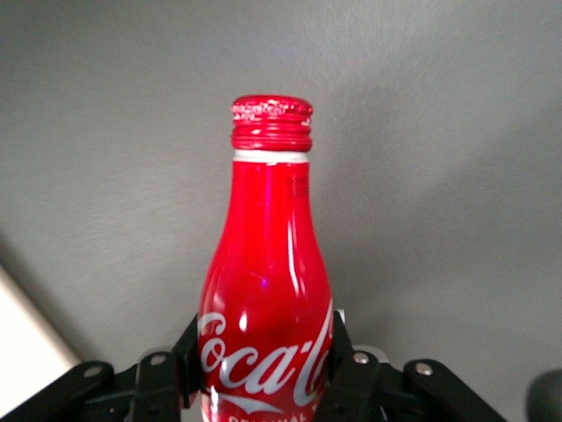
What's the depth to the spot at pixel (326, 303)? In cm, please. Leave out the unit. 12.0
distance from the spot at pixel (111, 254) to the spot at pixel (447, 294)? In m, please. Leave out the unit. 0.199
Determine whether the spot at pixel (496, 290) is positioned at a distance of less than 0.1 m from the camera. no
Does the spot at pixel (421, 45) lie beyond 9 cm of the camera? yes
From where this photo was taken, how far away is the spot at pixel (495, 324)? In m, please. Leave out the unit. 0.194
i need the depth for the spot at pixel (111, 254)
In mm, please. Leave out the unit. 203
